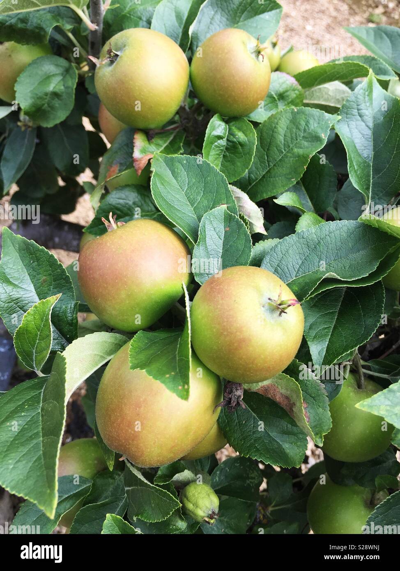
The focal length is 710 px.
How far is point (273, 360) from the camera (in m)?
0.384
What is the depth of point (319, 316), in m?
0.444
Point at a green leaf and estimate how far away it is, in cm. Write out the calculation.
Position in the image: (284, 149)
Opposite edges: (249, 195), (317, 109)
Apparent size = √((317 - 249)² + (195 - 109)²) = 110 px
True size ≈ 7.6 cm
Depth = focal length × true size / apparent size = 710 × 7.6 / 110 = 49.1 cm
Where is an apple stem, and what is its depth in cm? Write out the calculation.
Position in the image: (359, 370)
Opposite edges: (356, 351), (362, 389)
Apparent size = √((362 - 356)² + (389 - 351)²) = 38 px
True size ≈ 2.7 cm
Depth = focal length × true size / apparent size = 710 × 2.7 / 38 = 50.4 cm
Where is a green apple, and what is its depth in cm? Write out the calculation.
Position in the image: (154, 412)
Opposite edges: (96, 410), (217, 414)
Apparent size = √((217 - 96)² + (414 - 410)²) = 121 px
True size ≈ 6.8 cm
Depth = focal length × true size / apparent size = 710 × 6.8 / 121 = 39.9 cm
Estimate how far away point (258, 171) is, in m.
0.502
